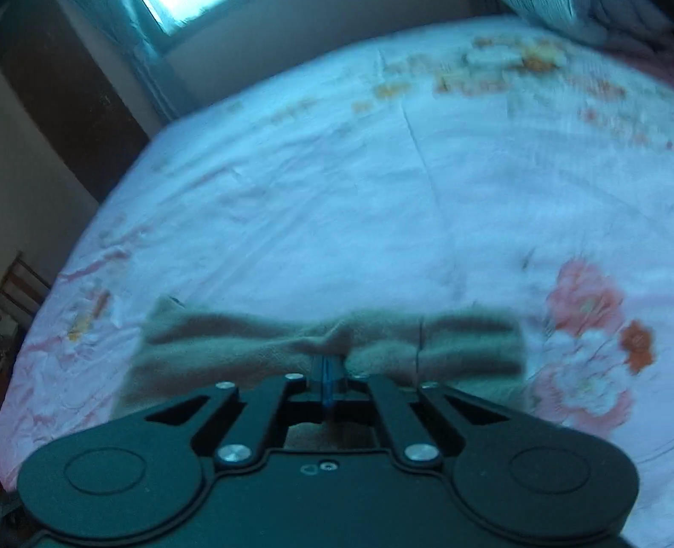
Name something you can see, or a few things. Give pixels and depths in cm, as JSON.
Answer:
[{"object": "bed", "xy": [380, 203], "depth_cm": 29.2}]

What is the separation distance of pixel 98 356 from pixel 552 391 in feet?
1.62

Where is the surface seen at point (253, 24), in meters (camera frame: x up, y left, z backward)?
(1.227, 0.393, -1.150)

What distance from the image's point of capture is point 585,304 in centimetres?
15.7

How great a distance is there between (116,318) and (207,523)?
0.45m

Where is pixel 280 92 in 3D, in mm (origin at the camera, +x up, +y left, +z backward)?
(505, 154, -767)

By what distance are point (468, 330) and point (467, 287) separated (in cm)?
6.1

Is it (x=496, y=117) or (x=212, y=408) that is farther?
(x=496, y=117)

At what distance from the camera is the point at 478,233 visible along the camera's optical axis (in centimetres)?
22.5

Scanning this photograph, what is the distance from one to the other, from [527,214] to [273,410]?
235 millimetres

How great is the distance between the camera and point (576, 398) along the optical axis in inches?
5.10

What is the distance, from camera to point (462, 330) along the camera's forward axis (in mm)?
148

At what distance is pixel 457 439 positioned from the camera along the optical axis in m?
0.06

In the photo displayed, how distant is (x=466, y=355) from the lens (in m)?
0.14

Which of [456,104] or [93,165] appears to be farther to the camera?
[93,165]

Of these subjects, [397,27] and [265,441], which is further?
[397,27]

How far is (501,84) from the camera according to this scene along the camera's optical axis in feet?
1.20

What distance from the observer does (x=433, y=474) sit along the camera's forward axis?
0.160ft
